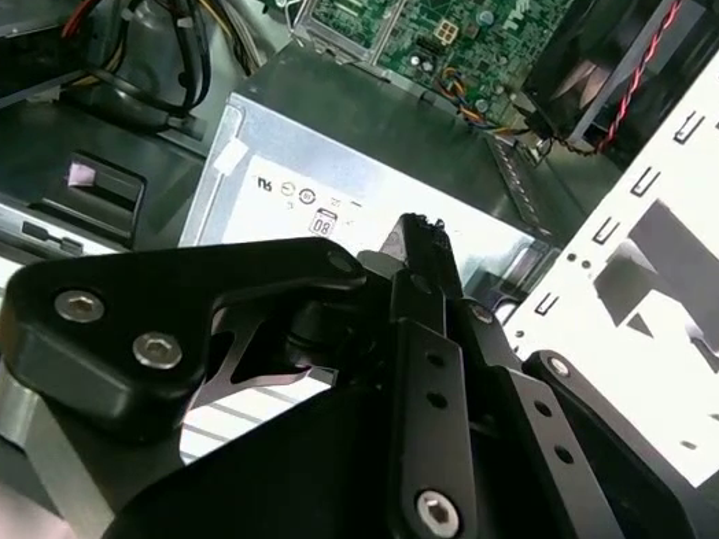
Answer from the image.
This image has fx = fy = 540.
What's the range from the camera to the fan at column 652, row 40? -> 16.9 cm
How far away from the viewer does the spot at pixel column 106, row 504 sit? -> 6.4 cm
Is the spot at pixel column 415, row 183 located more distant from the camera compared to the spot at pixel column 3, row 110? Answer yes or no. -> no
